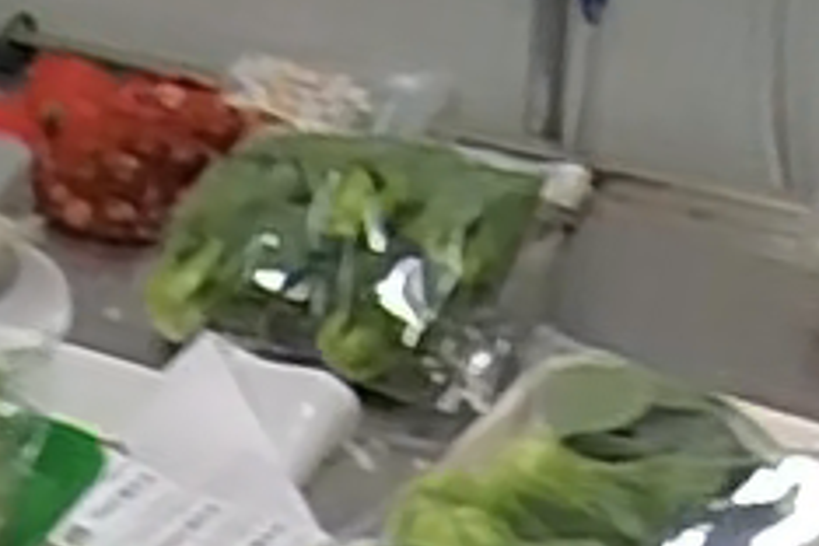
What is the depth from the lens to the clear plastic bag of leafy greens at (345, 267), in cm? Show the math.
Edge pixels: (175, 206), (500, 300)
Real size parallel to the image plane ≈ 17.9 cm
Apparent size = √((500 - 175)² + (300 - 206)²) = 338 px
Focal length ≈ 2020 px
Depth = focal length · real size / apparent size = 2020 · 17.9 / 338 = 107.0 cm
